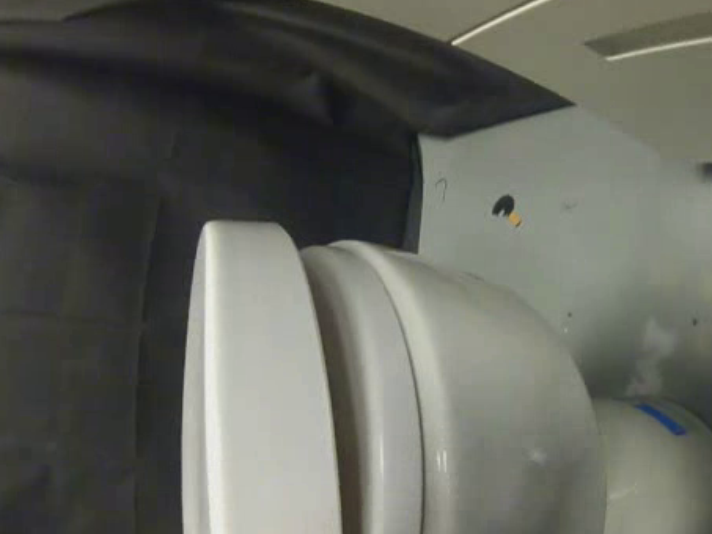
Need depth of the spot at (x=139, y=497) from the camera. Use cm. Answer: 91.1 centimeters
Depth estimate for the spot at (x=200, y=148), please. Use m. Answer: 0.964 meters
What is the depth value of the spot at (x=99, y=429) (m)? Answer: 0.884 meters
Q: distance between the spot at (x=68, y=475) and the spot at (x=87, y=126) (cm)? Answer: 81.5 centimeters
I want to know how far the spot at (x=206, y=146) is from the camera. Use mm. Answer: 967 millimeters
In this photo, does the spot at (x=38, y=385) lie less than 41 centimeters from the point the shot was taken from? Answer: nope
